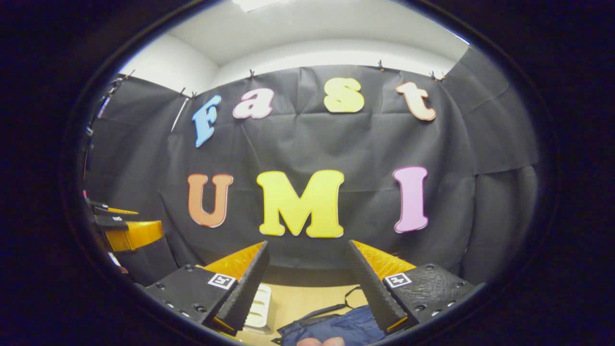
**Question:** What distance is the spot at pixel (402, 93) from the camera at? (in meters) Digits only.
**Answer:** 0.574

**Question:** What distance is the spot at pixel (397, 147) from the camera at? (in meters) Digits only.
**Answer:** 0.582

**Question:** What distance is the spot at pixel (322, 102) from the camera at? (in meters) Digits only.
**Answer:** 0.658

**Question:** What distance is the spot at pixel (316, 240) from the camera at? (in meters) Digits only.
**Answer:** 0.601

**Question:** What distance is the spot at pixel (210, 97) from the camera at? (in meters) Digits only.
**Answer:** 0.819

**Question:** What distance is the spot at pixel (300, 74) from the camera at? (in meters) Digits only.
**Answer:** 0.681

